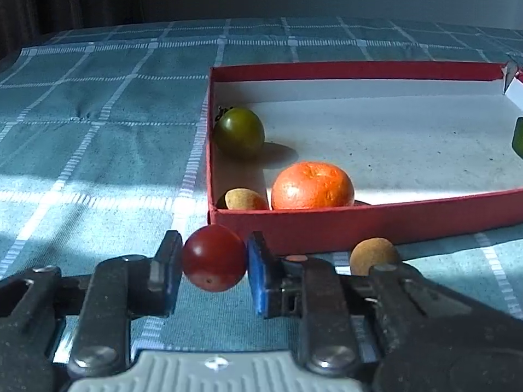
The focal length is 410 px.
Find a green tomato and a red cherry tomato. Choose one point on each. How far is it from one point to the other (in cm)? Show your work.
Green tomato: at (240, 135), depth: about 26.3 cm
Red cherry tomato: at (215, 253), depth: about 12.2 cm
Offset across the image: about 4.1 cm
Depth offset = 26.3 - 12.2 = 14.1 cm
Total distance = sqrt(offset across the image^2 + depth offset^2) = sqrt(4.1^2 + 14.1^2) = 14.7 cm
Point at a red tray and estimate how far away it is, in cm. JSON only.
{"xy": [373, 118], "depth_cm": 31.9}
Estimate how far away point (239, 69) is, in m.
0.345
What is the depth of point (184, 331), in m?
0.164
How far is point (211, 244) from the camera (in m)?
0.124
